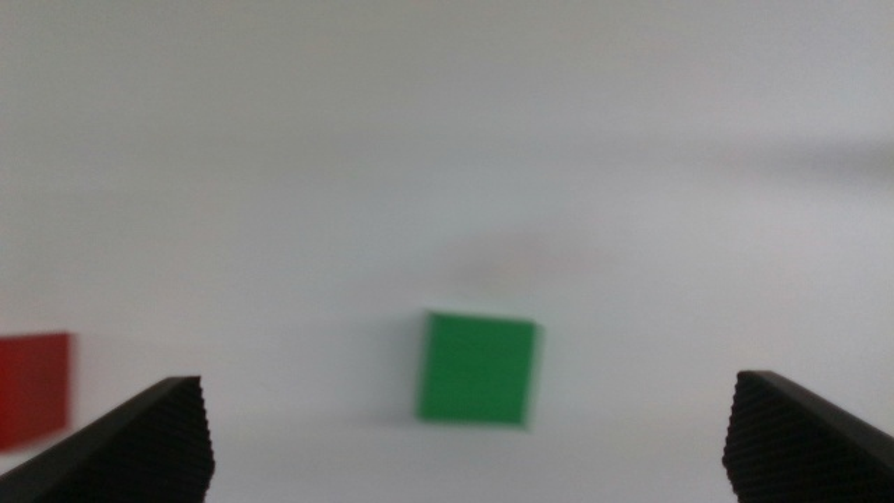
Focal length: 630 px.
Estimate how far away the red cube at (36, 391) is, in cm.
27.6
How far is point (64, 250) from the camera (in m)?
0.316
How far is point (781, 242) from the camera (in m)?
0.351
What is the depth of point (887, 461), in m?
0.082
